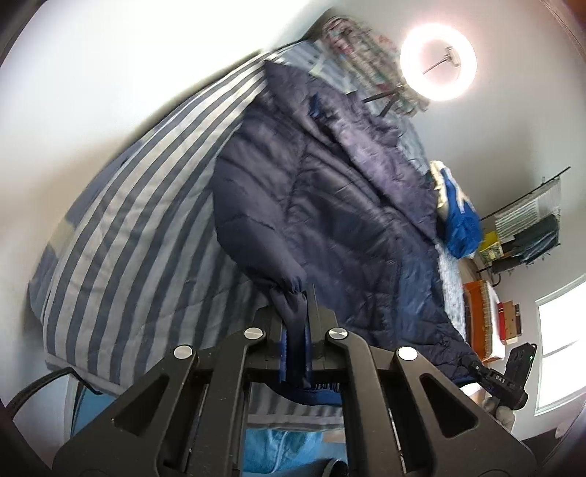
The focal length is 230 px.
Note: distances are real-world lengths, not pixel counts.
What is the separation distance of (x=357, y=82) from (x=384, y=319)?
1.169 meters

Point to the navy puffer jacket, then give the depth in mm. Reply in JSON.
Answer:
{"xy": [330, 206], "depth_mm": 312}

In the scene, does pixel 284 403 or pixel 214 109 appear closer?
pixel 284 403

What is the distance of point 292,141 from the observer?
12.63 inches

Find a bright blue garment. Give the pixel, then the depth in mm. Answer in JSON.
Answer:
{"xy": [460, 224], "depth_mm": 616}

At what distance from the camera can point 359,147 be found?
18.20 inches

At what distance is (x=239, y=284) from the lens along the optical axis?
0.694ft

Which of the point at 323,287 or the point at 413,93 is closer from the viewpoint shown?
the point at 323,287

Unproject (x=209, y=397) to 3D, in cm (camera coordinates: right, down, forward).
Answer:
(-2.2, 4.3, 4.5)

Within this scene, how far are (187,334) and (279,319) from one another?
0.406ft

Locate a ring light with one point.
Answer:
[438, 61]

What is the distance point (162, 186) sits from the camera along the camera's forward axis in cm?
20.1

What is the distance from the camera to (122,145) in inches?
7.48

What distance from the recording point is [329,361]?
6.6 cm

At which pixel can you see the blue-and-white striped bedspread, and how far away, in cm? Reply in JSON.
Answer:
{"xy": [121, 220], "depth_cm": 16.4}

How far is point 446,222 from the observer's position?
1.979 ft

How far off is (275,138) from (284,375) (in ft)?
0.977

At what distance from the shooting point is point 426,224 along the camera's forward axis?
513 millimetres

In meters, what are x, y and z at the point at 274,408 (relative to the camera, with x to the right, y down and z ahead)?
(-0.018, 0.175, 0.177)

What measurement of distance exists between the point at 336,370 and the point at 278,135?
1.007ft

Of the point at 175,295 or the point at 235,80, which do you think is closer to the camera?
the point at 175,295
